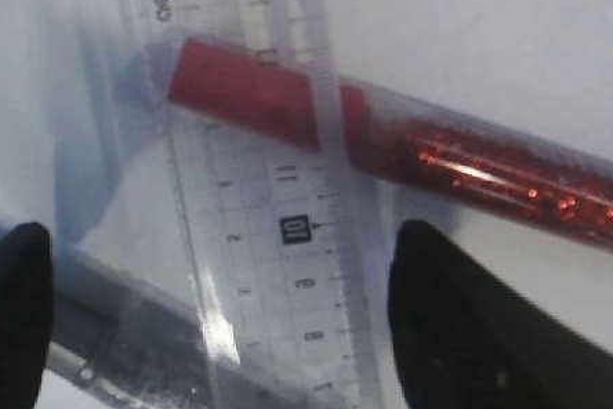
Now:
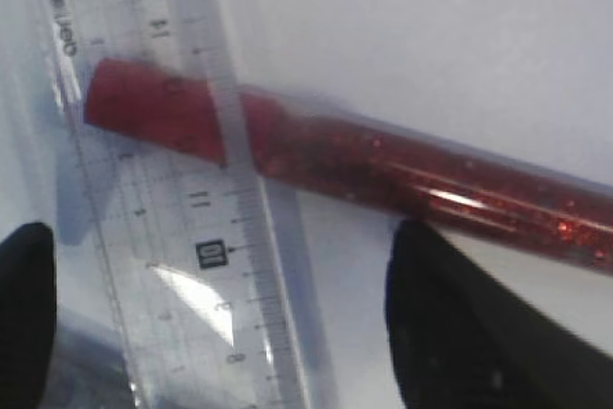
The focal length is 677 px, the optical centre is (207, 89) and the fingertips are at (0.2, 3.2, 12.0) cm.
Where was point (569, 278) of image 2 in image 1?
out of view
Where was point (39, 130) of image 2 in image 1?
[124, 96]
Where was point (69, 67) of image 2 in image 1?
[162, 33]
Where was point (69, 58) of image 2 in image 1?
[163, 24]
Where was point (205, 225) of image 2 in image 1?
[290, 200]
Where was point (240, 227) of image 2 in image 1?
[327, 203]
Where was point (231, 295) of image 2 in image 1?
[313, 272]
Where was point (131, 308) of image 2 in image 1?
[210, 280]
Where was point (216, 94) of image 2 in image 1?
[310, 66]
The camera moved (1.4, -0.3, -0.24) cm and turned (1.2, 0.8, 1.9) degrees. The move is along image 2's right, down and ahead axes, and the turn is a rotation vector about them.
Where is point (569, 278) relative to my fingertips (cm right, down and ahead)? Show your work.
Same point in image 1: out of view, so can't triangulate
Depth: about 12.8 cm
Right of the camera = (x - centre x) * depth / focal length = (569 - 207) * 12.8 / 677 = 6.8 cm
Down from the camera = (y - centre y) * depth / focal length = (278 - 89) * 12.8 / 677 = 3.6 cm
Offset = (right, down, depth) - fingertips = (6.8, 3.6, 12.8) - (0.2, 3.2, 12.0) = (6.6, 0.4, 0.8) cm
Between the fingers? no
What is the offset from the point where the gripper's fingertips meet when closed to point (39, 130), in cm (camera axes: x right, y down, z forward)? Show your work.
Same point in image 1: (124, 96)
Lens distortion: small
Corrected for the turn = (124, 96) rotated by (-1.2, -0.8, -1.9) degrees = (115, 113)
Parallax in x = 115 - 39 = 76 px
Pixels from centre = 115 - 207 = -92 px
Depth = (focal length * move right - pixels from centre * move ahead) / parallax = (677 * 1.4 - (-92) * (-0.24)) / 76 = (947.8 - 22.08) / 76 = 925.72 / 76 = 12.2 cm
Right of the camera = (x - centre x) * depth / focal length = (39 - 207) * 12.2 / 677 = -3.0 cm
Down from the camera = (y - centre y) * depth / focal length = (130 - 89) * 12.2 / 677 = 0.7 cm
Offset = (right, down, depth) - fingertips = (-3.0, 0.7, 12.2) - (0.2, 3.2, 12.0) = (-3.2, -2.5, 0.2) cm
Between the fingers? no
